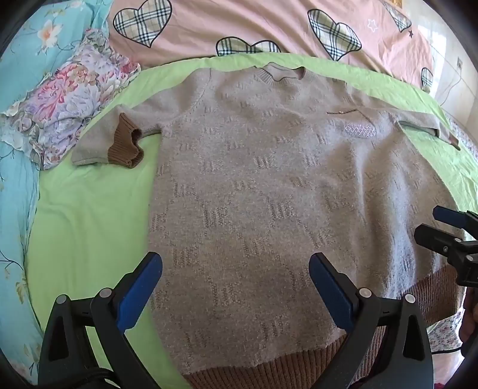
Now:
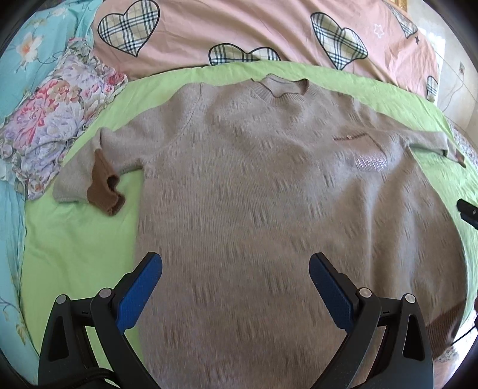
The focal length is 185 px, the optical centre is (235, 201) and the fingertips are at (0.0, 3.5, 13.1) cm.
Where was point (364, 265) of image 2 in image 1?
[357, 200]
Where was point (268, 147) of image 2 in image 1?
[269, 115]
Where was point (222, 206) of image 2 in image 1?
[230, 154]
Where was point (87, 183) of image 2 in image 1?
[108, 143]
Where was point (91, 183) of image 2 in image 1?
[113, 143]
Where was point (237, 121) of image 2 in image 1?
[242, 97]
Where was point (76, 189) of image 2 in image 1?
[97, 150]
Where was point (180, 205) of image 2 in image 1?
[194, 153]
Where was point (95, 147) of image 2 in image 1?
[119, 112]
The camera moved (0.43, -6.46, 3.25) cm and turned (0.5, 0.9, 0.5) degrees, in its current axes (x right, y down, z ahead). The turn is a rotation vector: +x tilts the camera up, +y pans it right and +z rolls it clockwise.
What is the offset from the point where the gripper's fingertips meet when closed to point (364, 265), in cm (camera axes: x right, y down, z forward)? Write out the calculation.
Same point in image 1: (357, 200)
Lens distortion: too large to triangulate
Depth by eye ≈ 14.6 cm
Right of the camera ≈ 13.2 cm
Down from the camera ≈ 6.6 cm
Offset = (right, down, depth) − fingertips = (13.2, 6.6, 14.6) − (0.0, 3.5, 13.1) = (13.2, 3.1, 1.5) cm
Between the fingers? no
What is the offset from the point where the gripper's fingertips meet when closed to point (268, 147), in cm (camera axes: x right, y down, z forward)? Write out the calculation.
Same point in image 1: (269, 115)
Lens distortion: too large to triangulate
Depth by eye ≈ 24.7 cm
Right of the camera ≈ 4.6 cm
Down from the camera ≈ -7.5 cm
Offset = (right, down, depth) − fingertips = (4.6, -7.5, 24.7) − (0.0, 3.5, 13.1) = (4.6, -11.0, 11.6) cm
Between the fingers? no
